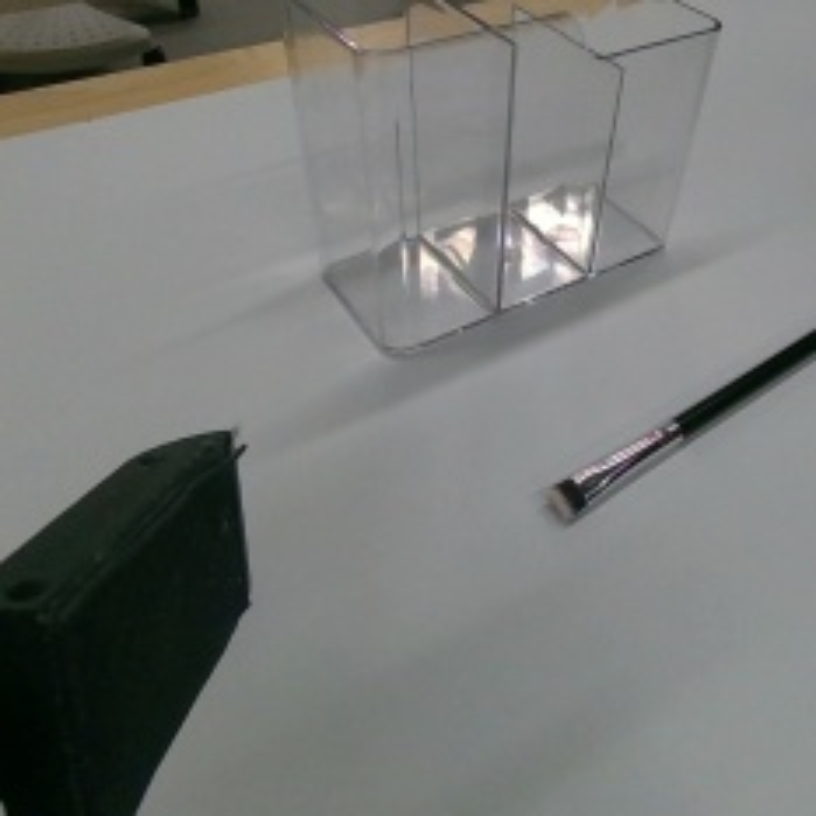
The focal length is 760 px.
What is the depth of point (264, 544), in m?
0.206
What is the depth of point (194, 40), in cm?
183.4
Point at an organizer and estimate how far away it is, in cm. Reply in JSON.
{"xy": [499, 113], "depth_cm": 21.1}
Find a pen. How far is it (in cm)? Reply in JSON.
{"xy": [590, 485], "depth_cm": 21.8}
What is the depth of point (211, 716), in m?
0.174
